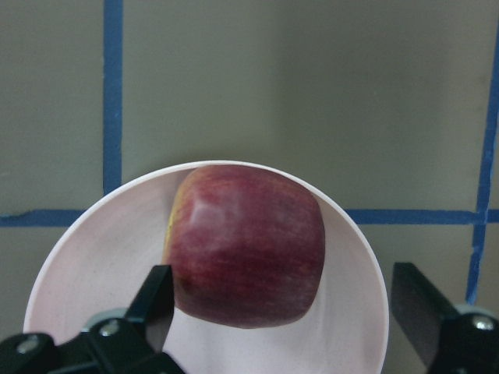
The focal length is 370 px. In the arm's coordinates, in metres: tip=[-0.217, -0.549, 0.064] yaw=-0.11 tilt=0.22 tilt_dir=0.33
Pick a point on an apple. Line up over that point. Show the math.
Apple: pixel (245, 247)
Going straight down, the gripper lands at: (282, 273)
Offset right in the picture ≈ -0.017 m
Offset up in the picture ≈ 0.014 m
Picture right, in the arm's axes = (cos(yaw), sin(yaw)) = (cos(-0.11), sin(-0.11)) = (0.994, -0.110)
Picture up, in the arm's axes = (-sin(yaw), cos(yaw)) = (0.110, 0.994)
Move = offset right × picture right + offset up × picture up = -0.017 × (0.994, -0.110) + 0.014 × (0.110, 0.994) = (-0.015, 0.016) m
Target = tip + move = (-0.217, -0.549) + (-0.015, 0.016) = (-0.232, -0.533) m
Length of the move = √((-0.015)² + 0.016²) = 0.022 m
Lined up already (within 0.02 m)? 0.022 ≥ 0.02, so no
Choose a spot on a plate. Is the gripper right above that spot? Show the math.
Plate: pixel (99, 262)
Going straight down, the gripper lands at: (282, 273)
Offset right in the picture ≈ -0.087 m
Offset up in the picture ≈ -0.006 m, after correcting for the viewing angle (in raw pixels, the point is above the landing spot)
Picture right, in the arm's axes = (cos(yaw), sin(yaw)) = (cos(-0.11), sin(-0.11)) = (0.994, -0.110)
Picture up, in the arm's axes = (-sin(yaw), cos(yaw)) = (0.110, 0.994)
Move = offset right × picture right + offset up × picture up = -0.087 × (0.994, -0.110) + (-0.006) × (0.110, 0.994) = (-0.087, 0.004) m
Target = tip + move = (-0.217, -0.549) + (-0.087, 0.004) = (-0.304, -0.545) m
Length of the move = √((-0.087)² + 0.004²) = 0.087 m
Lined up (within 0.02 m)? 0.087 ≥ 0.02, so no
